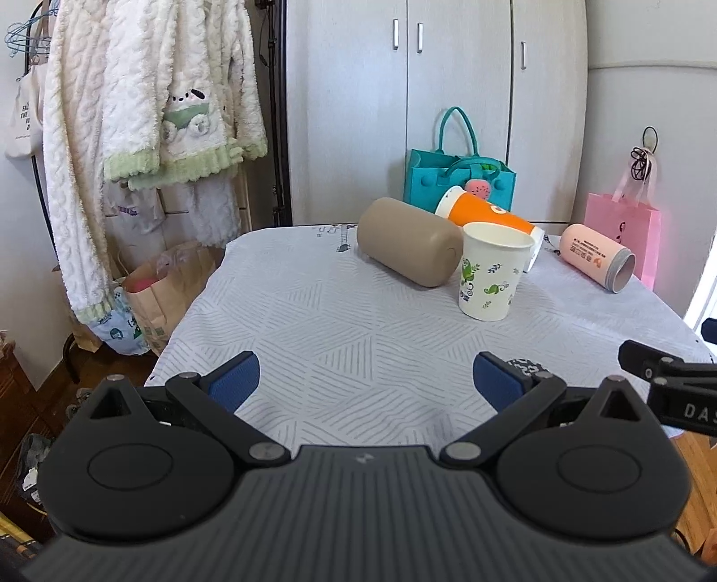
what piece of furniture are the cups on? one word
Table
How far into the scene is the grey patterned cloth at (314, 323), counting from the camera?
30.1 centimeters
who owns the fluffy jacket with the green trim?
Can't tell from a photo.
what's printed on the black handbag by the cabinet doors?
The handbag by the cabinet doors is teal, not black, and I don't see a clear print on it.
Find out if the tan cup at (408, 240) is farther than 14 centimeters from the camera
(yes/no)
Yes
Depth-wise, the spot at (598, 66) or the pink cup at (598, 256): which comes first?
The pink cup at (598, 256)
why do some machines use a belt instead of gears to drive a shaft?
A belt runs quietly, absorbs shock and can link shafts that are far apart.
